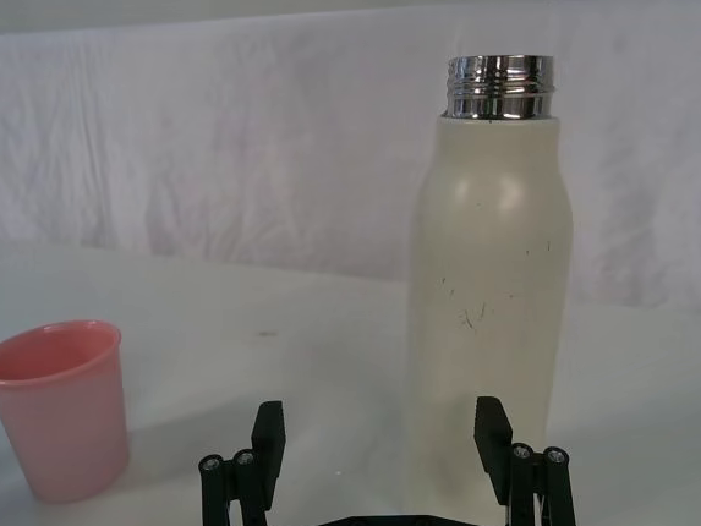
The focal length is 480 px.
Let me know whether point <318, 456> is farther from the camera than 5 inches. Yep.
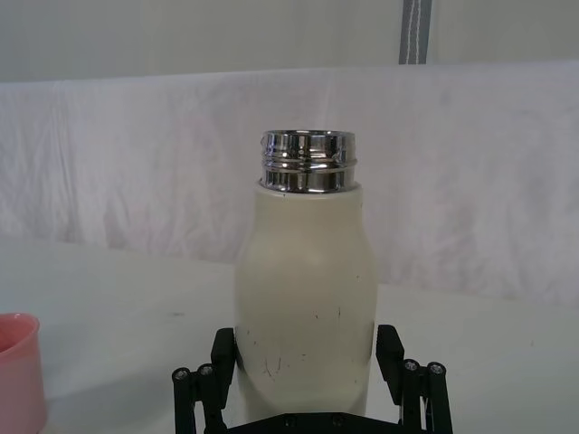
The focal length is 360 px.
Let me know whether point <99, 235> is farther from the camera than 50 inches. Nope.
